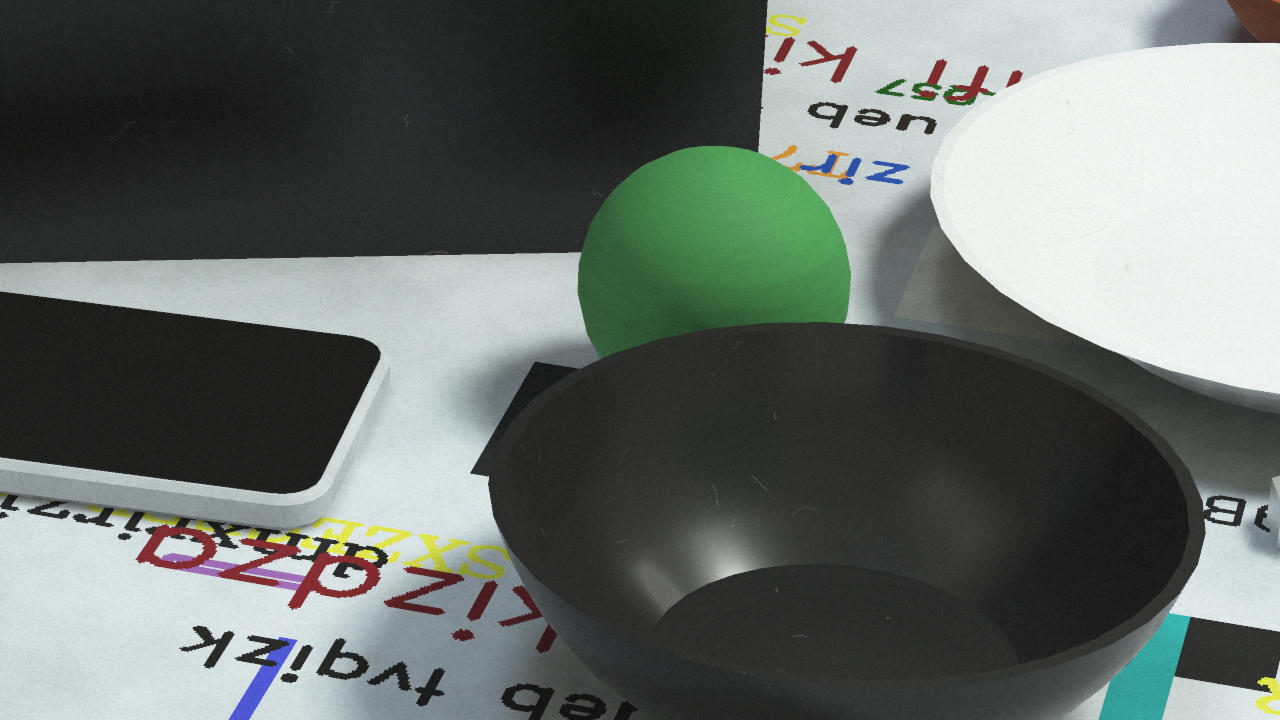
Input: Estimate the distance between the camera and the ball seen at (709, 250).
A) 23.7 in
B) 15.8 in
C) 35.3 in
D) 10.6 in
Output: C
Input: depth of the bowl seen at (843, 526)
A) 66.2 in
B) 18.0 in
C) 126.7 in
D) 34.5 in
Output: D
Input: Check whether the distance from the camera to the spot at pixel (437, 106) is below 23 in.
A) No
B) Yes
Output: A
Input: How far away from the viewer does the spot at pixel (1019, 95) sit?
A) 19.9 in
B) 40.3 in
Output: B
